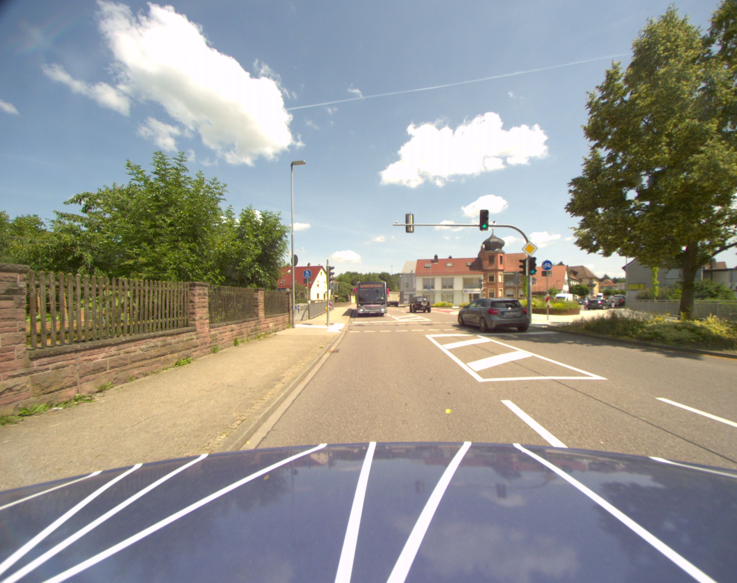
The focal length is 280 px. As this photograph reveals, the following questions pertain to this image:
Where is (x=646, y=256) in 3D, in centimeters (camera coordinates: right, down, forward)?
(840, -105, 835)

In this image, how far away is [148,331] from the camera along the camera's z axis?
5.51m

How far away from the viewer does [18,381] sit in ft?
11.2

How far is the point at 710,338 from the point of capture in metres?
7.53

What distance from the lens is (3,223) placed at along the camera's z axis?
1679cm

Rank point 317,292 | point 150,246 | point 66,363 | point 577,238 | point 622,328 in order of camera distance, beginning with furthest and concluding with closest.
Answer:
point 317,292
point 577,238
point 622,328
point 150,246
point 66,363

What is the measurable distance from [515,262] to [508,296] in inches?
304

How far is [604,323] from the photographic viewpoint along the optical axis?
394 inches

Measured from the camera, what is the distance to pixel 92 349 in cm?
445

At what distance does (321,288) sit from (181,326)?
57.0 m

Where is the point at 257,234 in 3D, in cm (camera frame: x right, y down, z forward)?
(-436, -221, 1127)

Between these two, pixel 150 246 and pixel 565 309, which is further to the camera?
pixel 565 309

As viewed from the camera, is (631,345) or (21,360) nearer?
(21,360)

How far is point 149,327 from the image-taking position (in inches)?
265

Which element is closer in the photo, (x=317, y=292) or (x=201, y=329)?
(x=201, y=329)

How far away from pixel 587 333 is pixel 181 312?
13.3 m

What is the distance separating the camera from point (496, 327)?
406 inches

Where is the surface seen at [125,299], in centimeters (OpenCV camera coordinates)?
(-428, 15, 503)

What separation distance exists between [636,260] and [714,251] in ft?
16.7

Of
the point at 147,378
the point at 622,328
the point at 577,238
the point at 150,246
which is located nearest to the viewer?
the point at 147,378

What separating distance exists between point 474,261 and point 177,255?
53477 millimetres

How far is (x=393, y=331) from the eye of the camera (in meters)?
13.6

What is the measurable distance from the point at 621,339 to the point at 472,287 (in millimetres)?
43511
